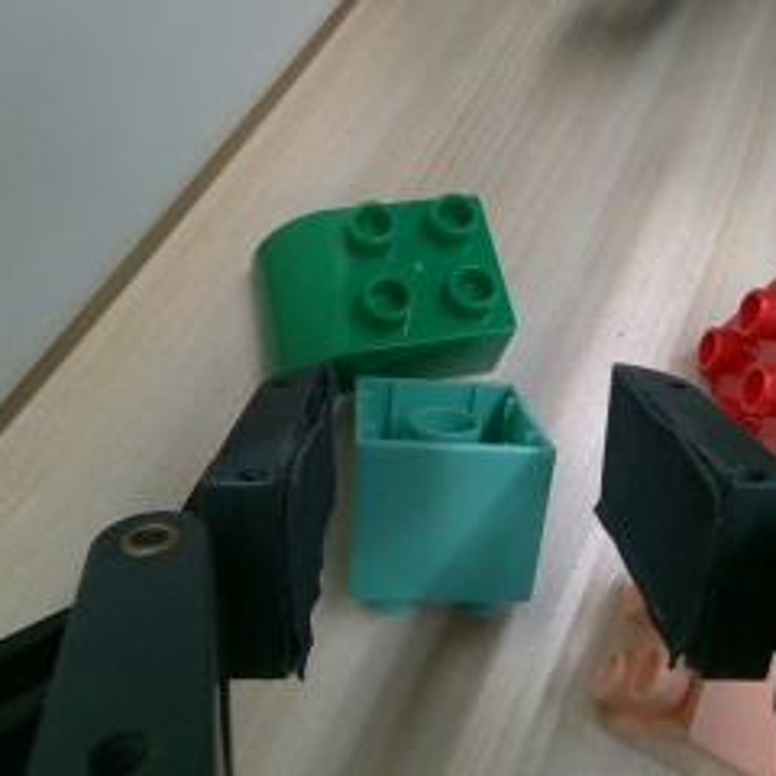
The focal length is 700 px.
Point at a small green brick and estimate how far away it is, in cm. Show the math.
Location: (383, 292)
Endpoints: (261, 307), (502, 279)
Size in pixels = √((502 − 261)² + (307 − 279)²) = 243 px
Real size ≈ 4.7 cm
Depth = focal length × real size / size in pixels = 700 × 4.7 / 243 = 13.5 cm
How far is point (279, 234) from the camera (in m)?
0.14
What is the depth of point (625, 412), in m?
0.09
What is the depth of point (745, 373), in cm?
13.0
